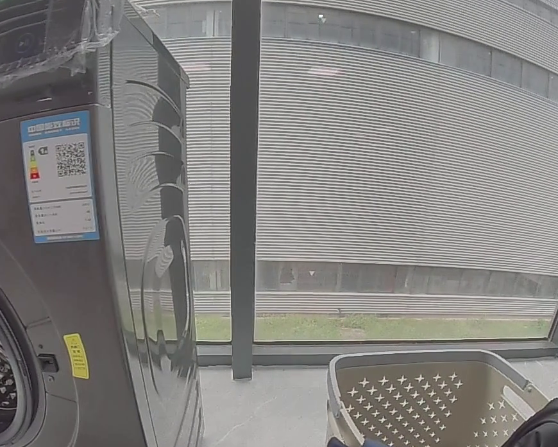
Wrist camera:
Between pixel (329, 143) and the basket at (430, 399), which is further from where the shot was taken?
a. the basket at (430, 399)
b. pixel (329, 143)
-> b.
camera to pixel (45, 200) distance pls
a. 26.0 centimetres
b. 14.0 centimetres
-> a.
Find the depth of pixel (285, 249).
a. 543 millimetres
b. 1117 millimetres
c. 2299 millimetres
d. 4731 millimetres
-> b.
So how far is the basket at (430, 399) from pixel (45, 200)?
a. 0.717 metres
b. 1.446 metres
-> a.
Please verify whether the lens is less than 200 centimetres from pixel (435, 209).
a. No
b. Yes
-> b.
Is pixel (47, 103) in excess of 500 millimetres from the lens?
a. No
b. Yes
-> a.
